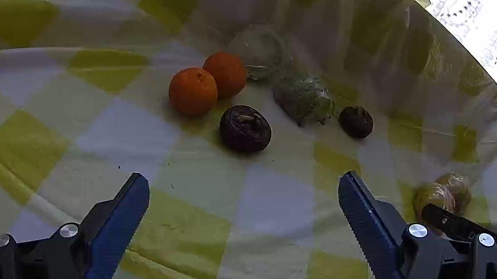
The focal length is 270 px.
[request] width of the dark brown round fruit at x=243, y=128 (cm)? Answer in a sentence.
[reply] The dark brown round fruit at x=243, y=128 is approximately 4.0 cm in width.
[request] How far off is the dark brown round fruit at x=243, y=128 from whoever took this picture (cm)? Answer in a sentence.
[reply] The distance between the camera and the dark brown round fruit at x=243, y=128 comes out to 19.2 cm.
